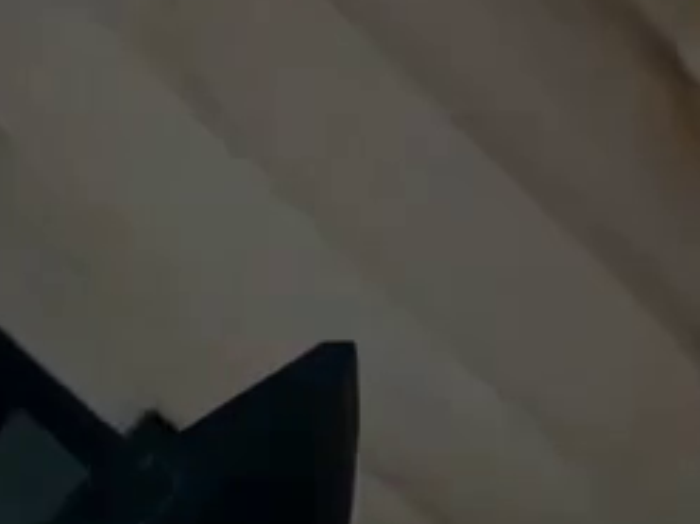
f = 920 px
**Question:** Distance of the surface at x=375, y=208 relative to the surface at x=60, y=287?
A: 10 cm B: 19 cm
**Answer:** A

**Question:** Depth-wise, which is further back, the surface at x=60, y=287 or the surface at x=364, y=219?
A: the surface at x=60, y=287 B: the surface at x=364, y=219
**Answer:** A

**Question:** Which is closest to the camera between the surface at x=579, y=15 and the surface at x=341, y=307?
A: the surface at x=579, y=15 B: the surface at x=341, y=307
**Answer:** A

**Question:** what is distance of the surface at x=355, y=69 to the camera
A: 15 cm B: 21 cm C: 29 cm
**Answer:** B

